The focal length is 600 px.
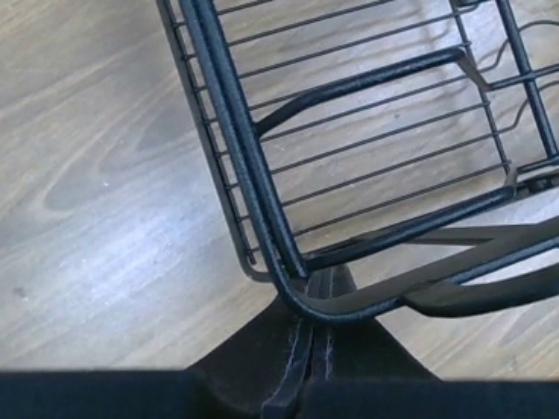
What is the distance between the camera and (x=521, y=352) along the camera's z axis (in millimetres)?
346

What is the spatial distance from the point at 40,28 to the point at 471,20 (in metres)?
0.244

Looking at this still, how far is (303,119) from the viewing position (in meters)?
0.339

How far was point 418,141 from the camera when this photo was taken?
0.343 m

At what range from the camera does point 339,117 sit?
340mm

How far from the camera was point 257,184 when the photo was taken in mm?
110

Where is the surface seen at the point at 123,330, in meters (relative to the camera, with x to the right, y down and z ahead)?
(-0.083, 0.065, 0.333)

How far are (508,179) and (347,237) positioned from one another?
0.331ft

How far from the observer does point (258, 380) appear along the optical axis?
0.250 feet

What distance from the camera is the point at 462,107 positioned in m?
0.345

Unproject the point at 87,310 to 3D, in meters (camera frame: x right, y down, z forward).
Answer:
(-0.102, 0.054, 0.332)

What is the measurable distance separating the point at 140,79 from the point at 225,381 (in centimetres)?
28.3

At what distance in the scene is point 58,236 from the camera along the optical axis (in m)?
0.331

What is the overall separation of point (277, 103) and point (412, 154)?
8.4 cm

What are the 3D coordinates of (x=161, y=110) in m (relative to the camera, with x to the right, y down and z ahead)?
(-0.064, -0.055, 0.335)

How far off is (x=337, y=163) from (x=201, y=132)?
3.07 inches

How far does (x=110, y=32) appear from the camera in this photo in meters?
0.333
